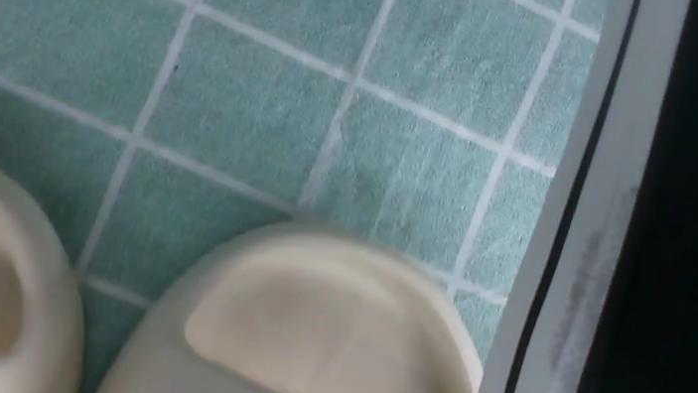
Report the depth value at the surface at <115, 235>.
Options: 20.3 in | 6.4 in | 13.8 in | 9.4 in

9.4 in

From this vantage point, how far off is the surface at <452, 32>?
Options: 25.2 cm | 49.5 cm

25.2 cm

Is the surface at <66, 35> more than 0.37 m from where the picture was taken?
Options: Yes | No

No

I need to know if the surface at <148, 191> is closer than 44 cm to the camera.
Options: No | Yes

Yes

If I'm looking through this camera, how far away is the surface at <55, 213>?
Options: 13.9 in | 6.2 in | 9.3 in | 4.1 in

9.3 in

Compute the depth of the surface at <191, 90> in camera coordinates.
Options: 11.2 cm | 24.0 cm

24.0 cm

